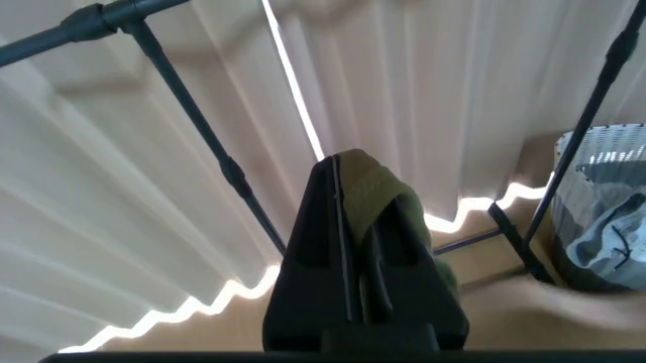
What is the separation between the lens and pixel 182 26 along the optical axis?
572 millimetres

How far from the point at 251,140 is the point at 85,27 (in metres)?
0.464

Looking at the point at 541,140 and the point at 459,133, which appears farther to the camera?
the point at 541,140

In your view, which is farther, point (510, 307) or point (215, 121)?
point (510, 307)

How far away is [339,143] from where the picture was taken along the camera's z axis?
2.798 feet

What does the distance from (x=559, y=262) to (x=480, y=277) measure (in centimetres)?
24.2

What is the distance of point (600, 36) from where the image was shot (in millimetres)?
806

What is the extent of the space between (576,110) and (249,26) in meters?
0.976

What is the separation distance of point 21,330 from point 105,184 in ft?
2.737

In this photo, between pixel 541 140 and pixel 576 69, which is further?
pixel 541 140

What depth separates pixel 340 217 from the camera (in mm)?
87

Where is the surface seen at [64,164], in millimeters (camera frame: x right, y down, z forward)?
(-542, -33, 705)

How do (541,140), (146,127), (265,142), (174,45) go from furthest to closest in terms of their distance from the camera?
1. (541,140)
2. (265,142)
3. (146,127)
4. (174,45)

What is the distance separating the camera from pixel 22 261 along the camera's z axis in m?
0.896

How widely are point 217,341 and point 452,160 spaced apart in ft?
3.468

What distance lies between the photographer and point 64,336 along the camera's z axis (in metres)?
1.273

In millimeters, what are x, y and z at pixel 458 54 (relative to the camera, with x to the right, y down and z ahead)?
(301, -271, 715)

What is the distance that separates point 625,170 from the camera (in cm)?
97.0

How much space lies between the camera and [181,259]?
1.093 metres

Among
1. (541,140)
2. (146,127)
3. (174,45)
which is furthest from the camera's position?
(541,140)

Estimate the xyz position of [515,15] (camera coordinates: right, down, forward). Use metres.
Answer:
(0.427, -0.359, 0.719)

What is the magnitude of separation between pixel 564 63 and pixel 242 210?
37.55 inches

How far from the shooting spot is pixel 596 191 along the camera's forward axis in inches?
30.14
